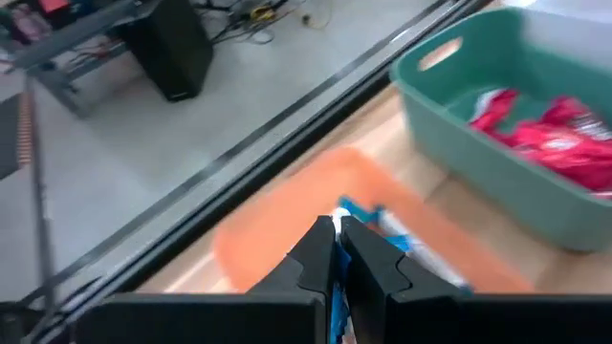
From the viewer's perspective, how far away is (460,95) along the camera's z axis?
1.060 feet

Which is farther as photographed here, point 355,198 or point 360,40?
point 360,40

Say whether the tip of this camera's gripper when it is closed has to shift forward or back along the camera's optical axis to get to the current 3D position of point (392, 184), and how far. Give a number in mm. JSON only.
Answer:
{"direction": "forward", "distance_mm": 102}

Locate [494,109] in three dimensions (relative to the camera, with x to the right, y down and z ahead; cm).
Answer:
(17.0, -6.0, 28.2)

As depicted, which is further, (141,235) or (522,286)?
(141,235)

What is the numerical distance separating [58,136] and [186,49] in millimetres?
1246

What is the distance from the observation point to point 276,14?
2680 millimetres

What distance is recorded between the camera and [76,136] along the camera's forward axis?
2270mm

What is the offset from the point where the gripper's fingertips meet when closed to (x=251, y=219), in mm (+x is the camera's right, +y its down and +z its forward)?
(-53, 14, 125)

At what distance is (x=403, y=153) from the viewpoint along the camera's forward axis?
0.307 m

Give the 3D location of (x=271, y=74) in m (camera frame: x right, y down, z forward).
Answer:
(-0.255, -0.685, 2.101)

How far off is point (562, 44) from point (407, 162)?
16.2 cm

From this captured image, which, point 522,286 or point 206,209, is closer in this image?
point 522,286

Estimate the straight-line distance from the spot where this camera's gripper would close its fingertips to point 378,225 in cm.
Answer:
13.7

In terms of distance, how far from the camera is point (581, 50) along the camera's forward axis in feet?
0.831

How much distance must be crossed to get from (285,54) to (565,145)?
218.3 cm

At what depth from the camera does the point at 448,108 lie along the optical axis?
1.054ft

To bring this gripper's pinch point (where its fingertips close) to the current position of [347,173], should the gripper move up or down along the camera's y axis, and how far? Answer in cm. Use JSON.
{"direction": "up", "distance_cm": 2.0}

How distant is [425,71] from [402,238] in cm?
16.8

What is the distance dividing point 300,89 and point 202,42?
96.4cm

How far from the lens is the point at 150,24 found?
177.0 cm

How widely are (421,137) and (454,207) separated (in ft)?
0.221

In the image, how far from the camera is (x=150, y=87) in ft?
7.947

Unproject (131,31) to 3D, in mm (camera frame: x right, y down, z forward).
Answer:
(-1037, -842, 1795)

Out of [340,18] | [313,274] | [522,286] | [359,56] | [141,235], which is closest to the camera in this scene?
[313,274]

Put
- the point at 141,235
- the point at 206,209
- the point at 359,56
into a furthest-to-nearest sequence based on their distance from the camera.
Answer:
the point at 359,56 → the point at 141,235 → the point at 206,209

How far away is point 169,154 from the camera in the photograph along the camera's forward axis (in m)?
1.838
